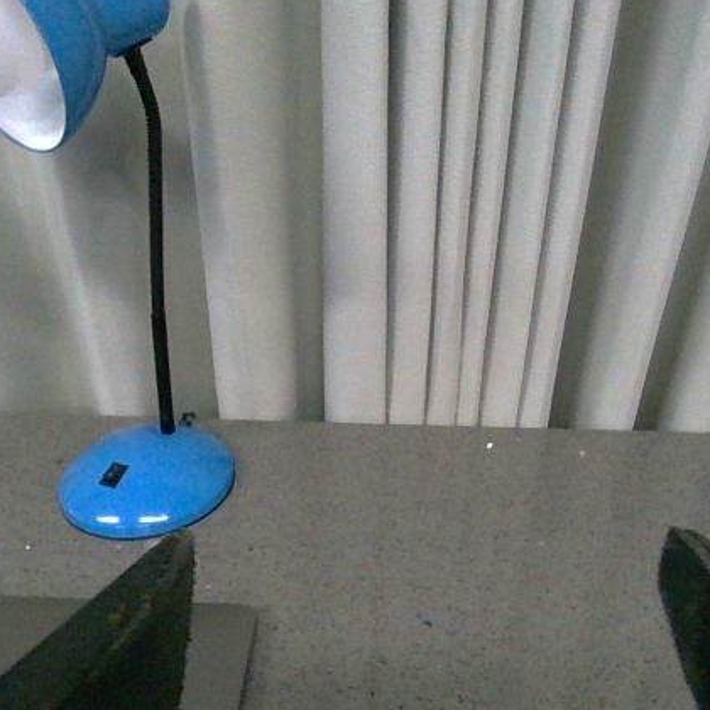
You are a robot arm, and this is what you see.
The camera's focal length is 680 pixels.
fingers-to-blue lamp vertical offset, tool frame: up by 2.1 in
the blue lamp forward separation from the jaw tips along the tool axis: 12.6 in
